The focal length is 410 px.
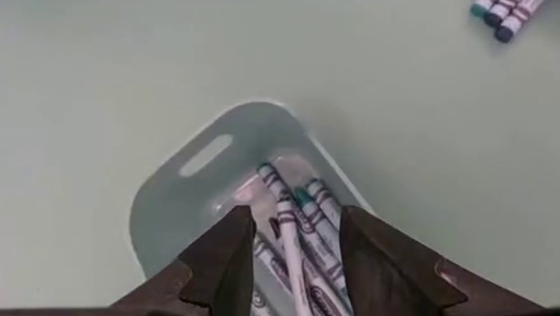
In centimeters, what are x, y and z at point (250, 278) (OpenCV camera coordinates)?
(-0.7, 2.8, 9.4)

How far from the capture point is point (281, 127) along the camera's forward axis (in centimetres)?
20.8

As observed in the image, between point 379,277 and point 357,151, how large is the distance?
0.502 ft

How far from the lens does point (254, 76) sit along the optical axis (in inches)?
10.11

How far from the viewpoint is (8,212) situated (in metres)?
0.301

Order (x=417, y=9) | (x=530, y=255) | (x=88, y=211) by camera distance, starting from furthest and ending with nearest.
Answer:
(x=88, y=211) > (x=417, y=9) > (x=530, y=255)

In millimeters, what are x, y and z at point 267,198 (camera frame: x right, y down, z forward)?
(-7, 23, 234)

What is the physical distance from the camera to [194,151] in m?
0.200

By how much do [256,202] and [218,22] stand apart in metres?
0.125

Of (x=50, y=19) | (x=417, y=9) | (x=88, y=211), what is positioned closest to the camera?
(x=417, y=9)

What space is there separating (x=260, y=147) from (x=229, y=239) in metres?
0.142

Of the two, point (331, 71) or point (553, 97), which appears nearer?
point (553, 97)

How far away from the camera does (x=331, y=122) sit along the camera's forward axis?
23.6 centimetres

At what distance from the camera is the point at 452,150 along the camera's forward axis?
213 mm

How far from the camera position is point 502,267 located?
197 millimetres

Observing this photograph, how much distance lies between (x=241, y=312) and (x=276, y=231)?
145 mm

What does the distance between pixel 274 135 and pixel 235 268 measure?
0.476ft

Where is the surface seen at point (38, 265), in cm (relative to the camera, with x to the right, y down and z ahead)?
(-17.2, 7.7, 28.3)

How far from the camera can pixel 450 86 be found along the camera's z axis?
21.9 cm

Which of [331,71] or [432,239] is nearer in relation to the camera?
[432,239]

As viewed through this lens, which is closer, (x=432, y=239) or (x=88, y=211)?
(x=432, y=239)

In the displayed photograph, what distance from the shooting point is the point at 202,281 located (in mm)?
66

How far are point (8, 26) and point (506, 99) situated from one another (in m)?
0.382
